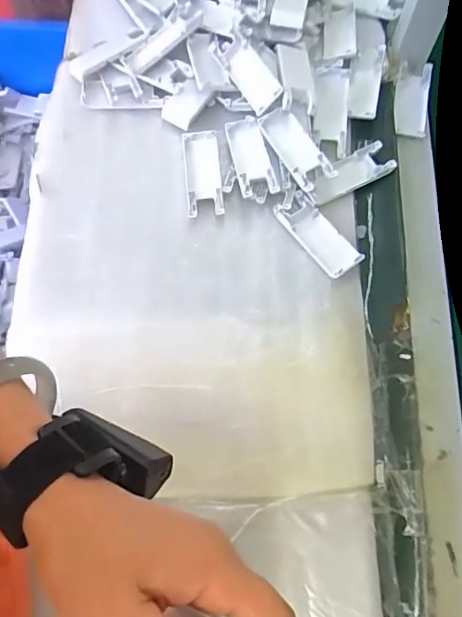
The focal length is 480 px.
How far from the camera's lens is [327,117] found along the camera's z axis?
0.55 metres

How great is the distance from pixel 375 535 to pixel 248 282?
10.34 inches

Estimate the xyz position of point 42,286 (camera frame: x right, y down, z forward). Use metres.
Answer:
(-0.192, -0.023, 0.490)

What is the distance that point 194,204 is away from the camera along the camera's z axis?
527 mm

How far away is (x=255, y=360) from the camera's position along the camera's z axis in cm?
47.1

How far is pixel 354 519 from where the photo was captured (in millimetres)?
427

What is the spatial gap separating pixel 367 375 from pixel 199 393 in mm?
163

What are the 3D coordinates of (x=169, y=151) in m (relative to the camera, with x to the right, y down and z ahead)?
(-0.071, -0.182, 0.555)

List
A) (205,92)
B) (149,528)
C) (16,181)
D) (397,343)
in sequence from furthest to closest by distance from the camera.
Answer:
(16,181) → (205,92) → (397,343) → (149,528)

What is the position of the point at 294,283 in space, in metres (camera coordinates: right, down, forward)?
(0.066, -0.026, 0.498)

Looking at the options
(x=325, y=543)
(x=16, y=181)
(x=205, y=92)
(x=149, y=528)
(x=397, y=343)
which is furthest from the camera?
(x=16, y=181)

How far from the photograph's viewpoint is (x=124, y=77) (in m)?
0.57

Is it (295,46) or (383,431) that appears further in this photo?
(295,46)

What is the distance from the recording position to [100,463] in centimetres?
23.6

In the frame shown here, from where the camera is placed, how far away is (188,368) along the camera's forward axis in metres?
0.47

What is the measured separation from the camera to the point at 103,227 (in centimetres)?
52.0

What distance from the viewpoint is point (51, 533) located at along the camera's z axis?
0.673 feet

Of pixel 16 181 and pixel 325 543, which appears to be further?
pixel 16 181

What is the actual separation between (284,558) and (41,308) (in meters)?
0.33

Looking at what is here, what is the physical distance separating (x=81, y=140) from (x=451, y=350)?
46.7cm

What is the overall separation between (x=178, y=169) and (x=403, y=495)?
16.02 inches

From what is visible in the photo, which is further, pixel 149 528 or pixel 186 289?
pixel 186 289

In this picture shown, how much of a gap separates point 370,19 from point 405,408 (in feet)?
1.65
